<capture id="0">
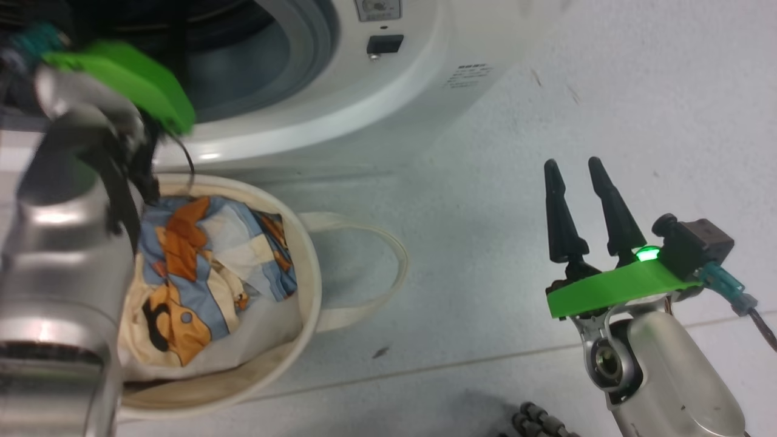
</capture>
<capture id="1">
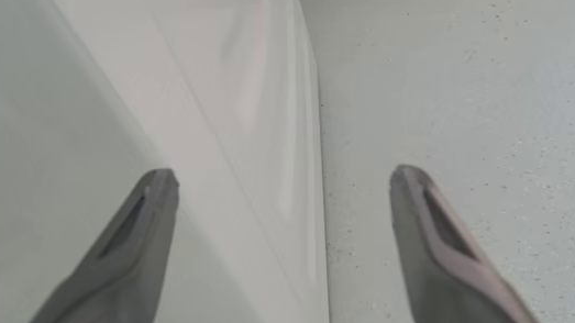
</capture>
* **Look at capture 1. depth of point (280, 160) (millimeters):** 376
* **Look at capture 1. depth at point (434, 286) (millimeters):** 88
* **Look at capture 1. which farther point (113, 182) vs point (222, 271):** point (222, 271)
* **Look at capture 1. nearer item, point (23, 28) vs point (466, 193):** point (23, 28)
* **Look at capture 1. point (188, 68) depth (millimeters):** 220
